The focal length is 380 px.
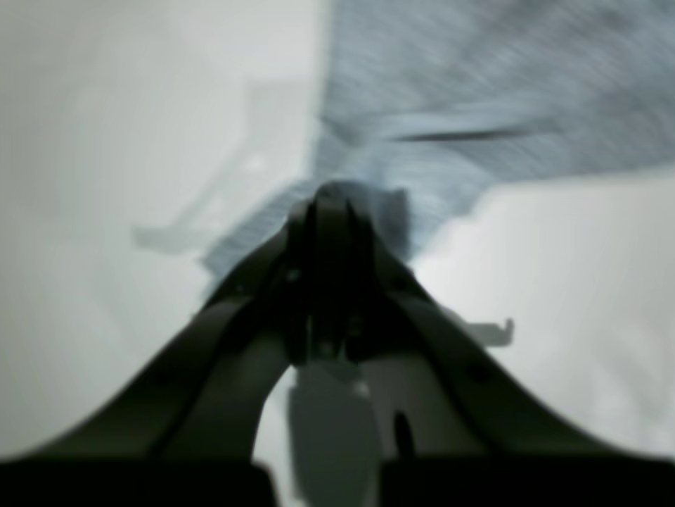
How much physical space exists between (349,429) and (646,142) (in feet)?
0.711

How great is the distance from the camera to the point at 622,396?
204 mm

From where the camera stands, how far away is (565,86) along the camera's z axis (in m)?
0.193

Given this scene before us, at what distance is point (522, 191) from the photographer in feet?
0.660

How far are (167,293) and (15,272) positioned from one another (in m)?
0.093

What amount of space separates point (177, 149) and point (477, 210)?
0.166m

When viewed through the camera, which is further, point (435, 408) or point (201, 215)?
point (201, 215)

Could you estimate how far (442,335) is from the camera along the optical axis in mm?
74

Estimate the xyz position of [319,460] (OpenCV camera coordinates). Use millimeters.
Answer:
(-11, 122, 223)

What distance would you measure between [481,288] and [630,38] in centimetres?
14.3

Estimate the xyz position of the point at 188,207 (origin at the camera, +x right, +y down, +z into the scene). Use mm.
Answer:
(-84, -26, 212)

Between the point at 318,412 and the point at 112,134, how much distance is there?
0.198m

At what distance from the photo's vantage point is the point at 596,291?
0.674ft

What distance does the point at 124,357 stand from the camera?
0.721 ft

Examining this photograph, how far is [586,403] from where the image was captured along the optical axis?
206mm

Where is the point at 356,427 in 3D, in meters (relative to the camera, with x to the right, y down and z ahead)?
(0.011, 0.100, 0.220)

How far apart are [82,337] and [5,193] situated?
0.095m

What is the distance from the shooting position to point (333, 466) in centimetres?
22.2

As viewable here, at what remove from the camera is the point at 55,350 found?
21.8cm

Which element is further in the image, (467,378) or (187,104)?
(187,104)

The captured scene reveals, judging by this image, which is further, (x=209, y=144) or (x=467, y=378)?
(x=209, y=144)
